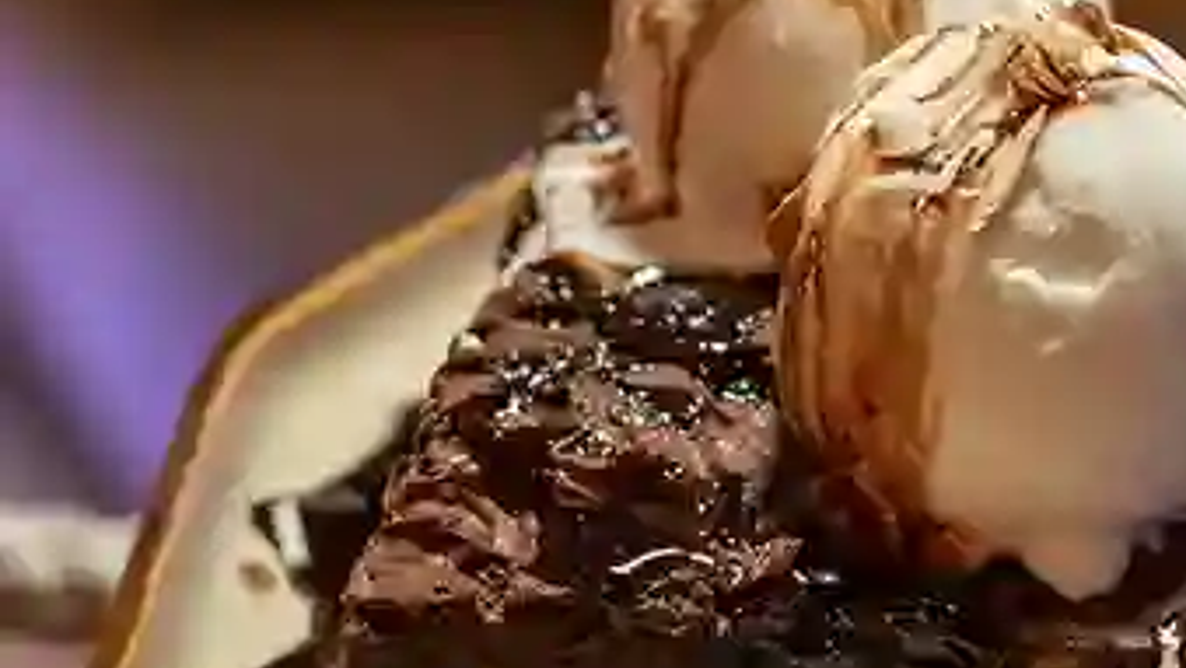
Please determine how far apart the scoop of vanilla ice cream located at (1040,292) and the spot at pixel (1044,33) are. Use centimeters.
Roughly 2.7 cm.
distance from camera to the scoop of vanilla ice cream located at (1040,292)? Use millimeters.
Roughly 431 mm.
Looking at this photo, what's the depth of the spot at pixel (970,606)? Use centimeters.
Roughly 43.4 cm.
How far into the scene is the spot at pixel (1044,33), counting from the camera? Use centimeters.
Roughly 44.3 cm.
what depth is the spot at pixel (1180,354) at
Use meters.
Roughly 0.434 m.
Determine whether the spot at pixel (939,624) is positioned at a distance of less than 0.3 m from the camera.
Nope.
